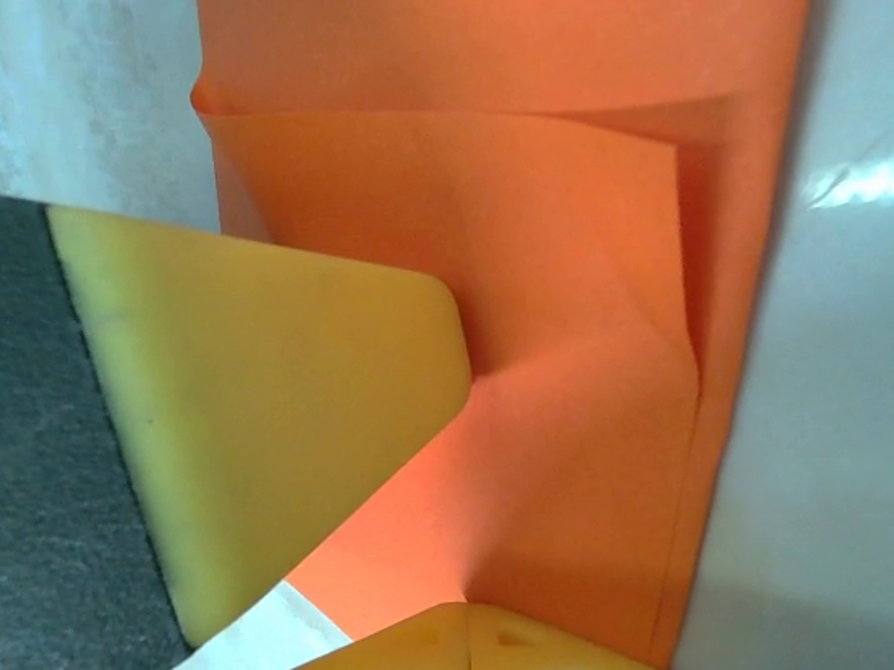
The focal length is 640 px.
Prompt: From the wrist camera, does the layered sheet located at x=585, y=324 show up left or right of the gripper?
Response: right

